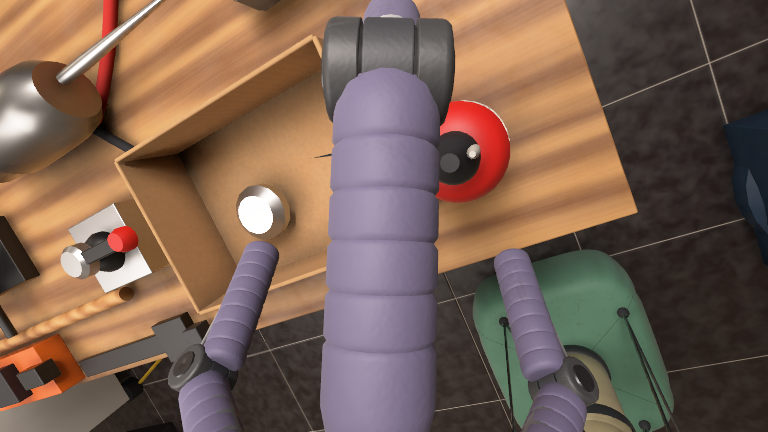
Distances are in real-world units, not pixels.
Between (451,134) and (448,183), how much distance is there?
0.107 feet

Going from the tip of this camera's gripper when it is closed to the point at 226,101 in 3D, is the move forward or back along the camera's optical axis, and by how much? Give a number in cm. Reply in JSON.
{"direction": "forward", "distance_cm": 25.2}

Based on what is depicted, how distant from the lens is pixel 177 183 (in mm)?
488

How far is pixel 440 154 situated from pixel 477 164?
0.088 ft

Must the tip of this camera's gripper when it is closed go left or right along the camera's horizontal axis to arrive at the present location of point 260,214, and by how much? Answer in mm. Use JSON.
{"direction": "left", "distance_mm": 150}

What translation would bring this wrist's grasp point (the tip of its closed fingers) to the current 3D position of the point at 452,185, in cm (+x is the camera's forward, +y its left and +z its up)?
(13.9, -4.8, 1.6)

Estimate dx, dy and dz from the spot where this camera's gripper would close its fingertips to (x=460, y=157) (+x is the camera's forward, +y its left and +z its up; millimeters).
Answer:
(101, -47, 30)

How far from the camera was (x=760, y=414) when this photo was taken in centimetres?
112.0

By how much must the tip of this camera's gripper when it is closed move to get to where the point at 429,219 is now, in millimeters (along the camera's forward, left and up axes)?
(-90, -4, -7)

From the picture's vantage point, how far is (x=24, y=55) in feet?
1.81

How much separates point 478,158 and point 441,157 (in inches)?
1.09

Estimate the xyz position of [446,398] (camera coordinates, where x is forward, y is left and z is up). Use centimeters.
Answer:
(140.8, -23.5, -68.7)

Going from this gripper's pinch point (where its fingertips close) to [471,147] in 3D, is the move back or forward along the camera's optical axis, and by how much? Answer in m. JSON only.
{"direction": "forward", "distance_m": 0.098}

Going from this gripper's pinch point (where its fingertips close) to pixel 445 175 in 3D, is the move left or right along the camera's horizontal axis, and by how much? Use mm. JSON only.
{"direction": "right", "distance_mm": 39}

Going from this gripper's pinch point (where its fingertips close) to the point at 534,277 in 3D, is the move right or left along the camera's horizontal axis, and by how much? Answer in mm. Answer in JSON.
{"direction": "right", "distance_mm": 54}

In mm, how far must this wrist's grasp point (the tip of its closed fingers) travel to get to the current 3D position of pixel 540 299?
64

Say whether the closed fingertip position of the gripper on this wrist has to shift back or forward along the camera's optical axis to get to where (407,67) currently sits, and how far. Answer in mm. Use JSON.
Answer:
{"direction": "back", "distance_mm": 88}

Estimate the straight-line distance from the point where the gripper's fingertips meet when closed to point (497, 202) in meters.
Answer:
0.32

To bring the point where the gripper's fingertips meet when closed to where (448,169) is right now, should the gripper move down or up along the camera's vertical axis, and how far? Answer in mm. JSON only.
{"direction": "up", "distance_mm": 23}

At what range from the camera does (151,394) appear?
74.02 inches
